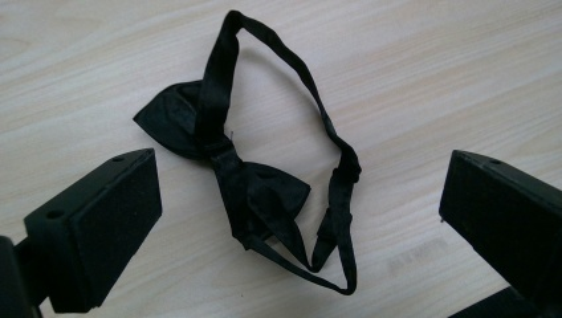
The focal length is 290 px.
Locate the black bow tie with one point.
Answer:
(228, 167)

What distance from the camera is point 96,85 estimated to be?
169 millimetres

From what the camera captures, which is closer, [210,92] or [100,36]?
[210,92]

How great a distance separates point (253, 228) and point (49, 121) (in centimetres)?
13.3

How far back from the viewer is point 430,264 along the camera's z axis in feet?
0.557

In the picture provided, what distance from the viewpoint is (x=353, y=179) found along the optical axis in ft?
0.531

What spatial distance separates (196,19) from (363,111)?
120 mm

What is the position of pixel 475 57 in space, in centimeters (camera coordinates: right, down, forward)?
(13.1, -6.9, 19.3)

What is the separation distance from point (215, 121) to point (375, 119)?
0.099m

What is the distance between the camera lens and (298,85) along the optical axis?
17.9cm

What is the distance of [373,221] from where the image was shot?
0.559 feet

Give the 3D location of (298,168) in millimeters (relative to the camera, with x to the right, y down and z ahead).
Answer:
(11, 6, 171)

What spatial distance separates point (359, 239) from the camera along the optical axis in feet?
0.552

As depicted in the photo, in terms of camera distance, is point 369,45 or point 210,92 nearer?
point 210,92

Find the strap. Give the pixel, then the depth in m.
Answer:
(349, 163), 0.166 m

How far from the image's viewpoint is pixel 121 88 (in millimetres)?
170

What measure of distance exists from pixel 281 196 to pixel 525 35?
8.09 inches

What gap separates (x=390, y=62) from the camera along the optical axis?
0.187 meters

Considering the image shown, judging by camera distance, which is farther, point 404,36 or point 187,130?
point 404,36
